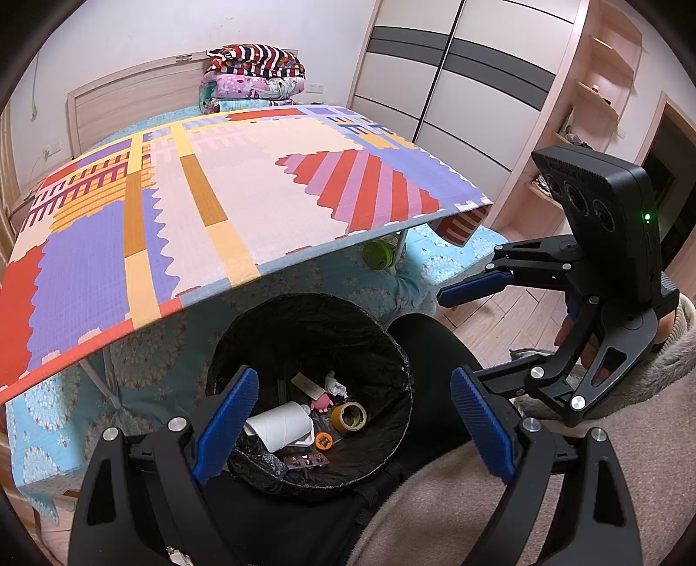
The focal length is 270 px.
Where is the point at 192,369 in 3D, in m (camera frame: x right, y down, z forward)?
(-0.274, 0.122, 0.378)

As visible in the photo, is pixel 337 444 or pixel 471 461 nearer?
pixel 471 461

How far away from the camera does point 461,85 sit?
130.7 centimetres

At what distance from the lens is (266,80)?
1180 mm

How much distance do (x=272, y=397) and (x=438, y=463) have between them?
0.921 ft

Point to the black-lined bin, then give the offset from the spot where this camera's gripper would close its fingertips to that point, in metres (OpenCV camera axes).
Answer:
[393,344], offset (0.048, 0.024, 0.202)

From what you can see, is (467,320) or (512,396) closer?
(512,396)

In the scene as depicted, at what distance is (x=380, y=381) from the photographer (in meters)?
0.366

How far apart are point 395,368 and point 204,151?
42.3 cm

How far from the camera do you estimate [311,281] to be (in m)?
0.541

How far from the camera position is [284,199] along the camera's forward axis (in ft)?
0.904

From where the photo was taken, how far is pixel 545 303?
5.082 ft

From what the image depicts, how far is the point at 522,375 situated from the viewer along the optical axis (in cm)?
11.1

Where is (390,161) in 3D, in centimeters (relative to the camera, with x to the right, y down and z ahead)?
(6.0, -23.3, 41.4)

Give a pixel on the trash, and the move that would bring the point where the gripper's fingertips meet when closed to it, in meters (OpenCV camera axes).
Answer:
(283, 425), offset (-0.097, 0.137, 0.191)

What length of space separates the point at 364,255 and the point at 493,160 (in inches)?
56.94

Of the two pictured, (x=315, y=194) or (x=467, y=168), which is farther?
(x=467, y=168)

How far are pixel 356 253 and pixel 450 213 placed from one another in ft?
1.013

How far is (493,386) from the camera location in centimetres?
11.6
